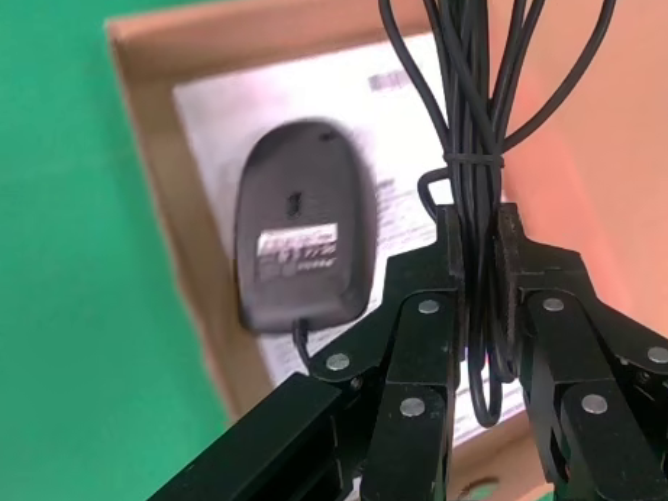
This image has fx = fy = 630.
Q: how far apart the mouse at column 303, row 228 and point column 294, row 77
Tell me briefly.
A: Going straight from the mouse at column 303, row 228 to point column 294, row 77 covers 9.7 cm.
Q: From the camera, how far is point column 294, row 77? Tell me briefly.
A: Along the camera's viewing axis, point column 294, row 77 is 33.0 cm out.
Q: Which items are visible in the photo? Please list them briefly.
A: Computer mouse, bundled cable, cardboard box, printed paper, gripper
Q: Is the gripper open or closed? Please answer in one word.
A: Closed
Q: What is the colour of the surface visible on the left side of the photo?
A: The surface on the left side is green.
